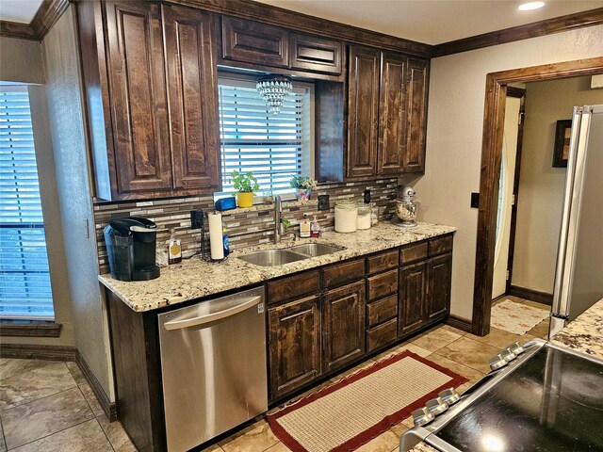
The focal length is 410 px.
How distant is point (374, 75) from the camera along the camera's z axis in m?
3.30

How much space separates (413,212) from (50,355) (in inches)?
128

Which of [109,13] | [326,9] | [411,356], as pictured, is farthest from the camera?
[411,356]

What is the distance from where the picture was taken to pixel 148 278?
224 cm

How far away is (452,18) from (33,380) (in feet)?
12.9

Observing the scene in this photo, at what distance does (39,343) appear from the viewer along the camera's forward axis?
332 centimetres

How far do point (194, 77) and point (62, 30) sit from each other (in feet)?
2.67

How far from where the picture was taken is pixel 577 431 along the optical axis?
1.02 metres

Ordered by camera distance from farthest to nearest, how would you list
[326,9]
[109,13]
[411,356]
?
1. [411,356]
2. [326,9]
3. [109,13]

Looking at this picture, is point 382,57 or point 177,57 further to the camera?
point 382,57

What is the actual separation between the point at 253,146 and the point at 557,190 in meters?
3.08

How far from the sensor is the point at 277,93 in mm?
3043

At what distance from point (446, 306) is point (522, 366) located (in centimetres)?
255

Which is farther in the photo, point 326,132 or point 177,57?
point 326,132

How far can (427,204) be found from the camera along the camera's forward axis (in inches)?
154

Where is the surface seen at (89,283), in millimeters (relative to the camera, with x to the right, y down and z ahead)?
(-1358, 370, 2643)

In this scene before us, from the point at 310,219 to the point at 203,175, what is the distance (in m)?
1.20

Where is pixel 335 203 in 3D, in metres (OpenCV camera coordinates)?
(0.30, -0.19, 3.60)

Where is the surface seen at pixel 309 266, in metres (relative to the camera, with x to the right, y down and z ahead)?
(0.05, 0.25, 2.57)

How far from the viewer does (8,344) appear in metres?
3.35

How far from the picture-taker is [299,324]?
102 inches

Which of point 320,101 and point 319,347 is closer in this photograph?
point 319,347

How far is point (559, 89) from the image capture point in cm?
400
